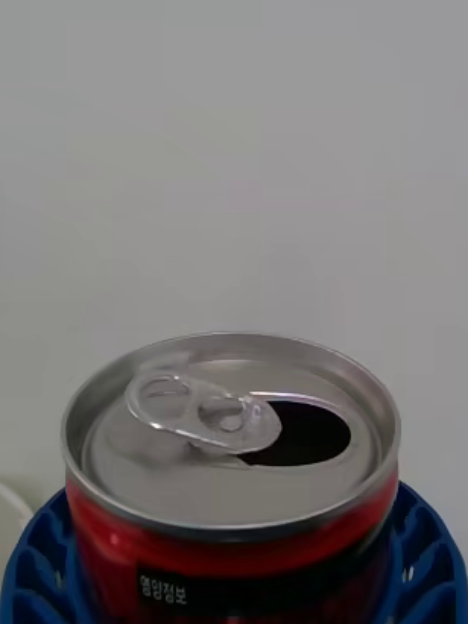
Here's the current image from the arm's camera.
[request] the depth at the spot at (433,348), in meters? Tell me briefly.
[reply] 0.294 metres, roughly.
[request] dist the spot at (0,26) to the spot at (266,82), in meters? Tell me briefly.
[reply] Around 0.126 metres.
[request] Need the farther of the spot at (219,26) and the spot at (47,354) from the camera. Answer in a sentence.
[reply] It's the spot at (47,354).
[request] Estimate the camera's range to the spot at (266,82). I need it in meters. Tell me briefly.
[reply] 0.260 metres from the camera.
